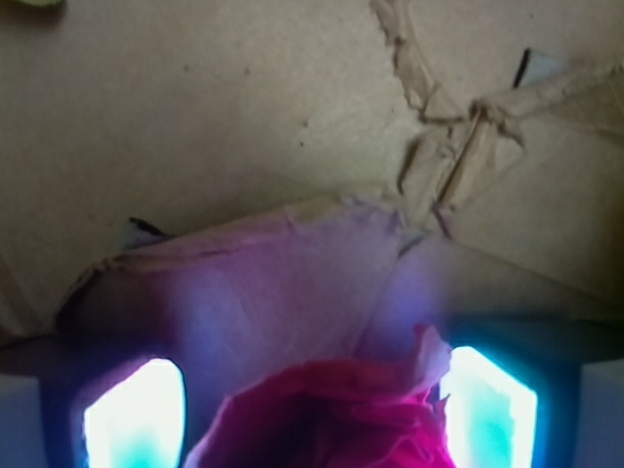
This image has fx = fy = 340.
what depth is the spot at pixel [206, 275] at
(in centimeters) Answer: ~6.5 cm.
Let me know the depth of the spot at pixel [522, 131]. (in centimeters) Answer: ~6.4 cm.
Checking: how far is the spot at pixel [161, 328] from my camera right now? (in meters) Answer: ~0.066 m.
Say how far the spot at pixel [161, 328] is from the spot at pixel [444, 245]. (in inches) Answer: ~2.3 in.
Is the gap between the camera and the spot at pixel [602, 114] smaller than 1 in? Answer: Nope.
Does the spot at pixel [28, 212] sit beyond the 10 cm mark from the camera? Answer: Nope.
